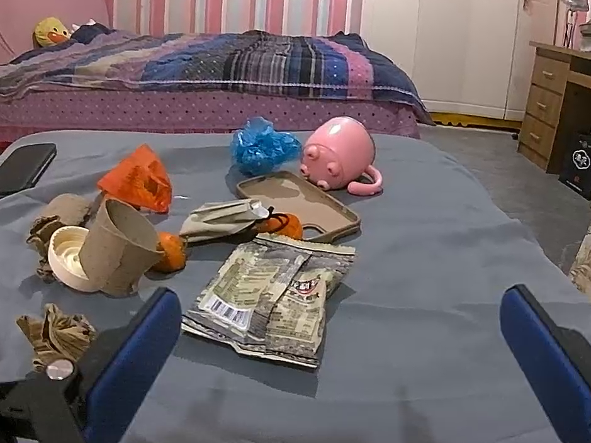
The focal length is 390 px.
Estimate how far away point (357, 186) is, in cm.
44.7
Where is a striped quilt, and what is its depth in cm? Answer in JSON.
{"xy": [338, 67], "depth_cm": 133.8}
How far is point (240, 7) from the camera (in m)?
2.973
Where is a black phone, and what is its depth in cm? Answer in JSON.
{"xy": [24, 166], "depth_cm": 39.9}
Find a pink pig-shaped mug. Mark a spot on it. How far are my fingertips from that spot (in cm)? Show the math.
Where the fingertips would meet: at (341, 281), depth ≈ 12.9 cm
Pink pig-shaped mug: at (338, 151), depth ≈ 43.8 cm
Ahead = object depth - fingertip depth = 43.8 - 12.9 = 30.9 cm
Right of the fingertips ≈ -0.1 cm
Down from the fingertips ≈ -6.2 cm
Distance = √(ahead² + right² + down²) = √(30.9² + (-0.1)² + (-6.2)²) = 31.5 cm
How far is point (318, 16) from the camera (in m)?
3.059
